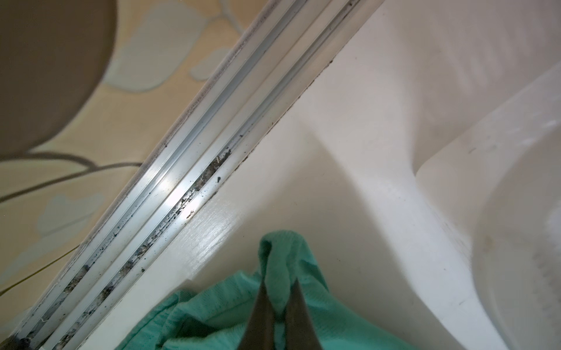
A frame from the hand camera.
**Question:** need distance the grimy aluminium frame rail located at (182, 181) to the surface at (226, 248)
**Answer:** 0.072 m.

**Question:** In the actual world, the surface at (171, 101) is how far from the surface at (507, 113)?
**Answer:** 0.263 m.

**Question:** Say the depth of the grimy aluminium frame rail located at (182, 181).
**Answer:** 0.186 m.

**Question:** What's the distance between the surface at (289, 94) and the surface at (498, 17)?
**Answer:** 0.151 m.

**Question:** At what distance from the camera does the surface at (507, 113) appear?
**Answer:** 0.146 m.

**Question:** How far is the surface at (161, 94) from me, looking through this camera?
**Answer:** 0.148 m.

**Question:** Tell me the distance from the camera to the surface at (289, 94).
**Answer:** 0.167 m.

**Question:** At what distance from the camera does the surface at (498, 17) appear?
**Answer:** 0.135 m.

